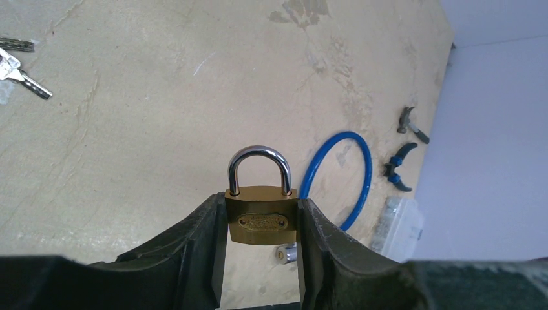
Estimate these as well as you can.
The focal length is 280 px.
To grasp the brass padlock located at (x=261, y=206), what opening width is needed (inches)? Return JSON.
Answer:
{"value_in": 1.4}
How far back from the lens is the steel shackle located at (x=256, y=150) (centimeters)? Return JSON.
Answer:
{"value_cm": 12.7}
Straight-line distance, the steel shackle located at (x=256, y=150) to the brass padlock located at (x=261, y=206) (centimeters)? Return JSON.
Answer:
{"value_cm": 2.7}
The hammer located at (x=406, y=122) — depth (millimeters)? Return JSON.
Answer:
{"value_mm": 599}
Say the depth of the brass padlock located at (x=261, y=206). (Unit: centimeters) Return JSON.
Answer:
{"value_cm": 13.1}
